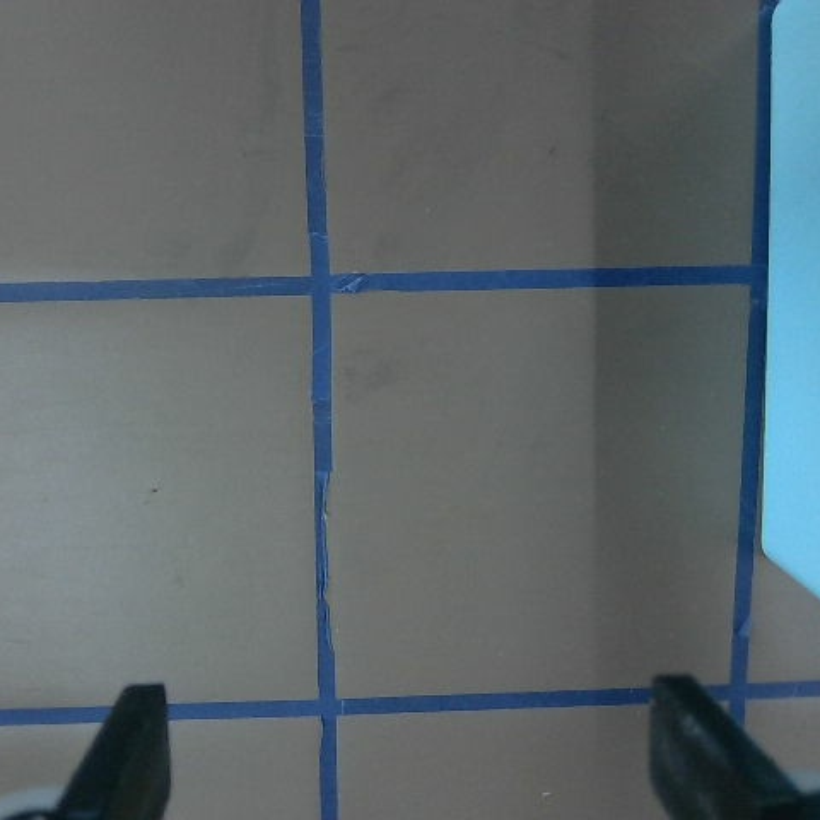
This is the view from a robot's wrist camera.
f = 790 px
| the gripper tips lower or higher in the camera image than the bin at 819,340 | lower |
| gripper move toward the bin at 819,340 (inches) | right: 8.5, then up: 2.8, then forward: 8.9 |
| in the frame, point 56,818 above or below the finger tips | below |
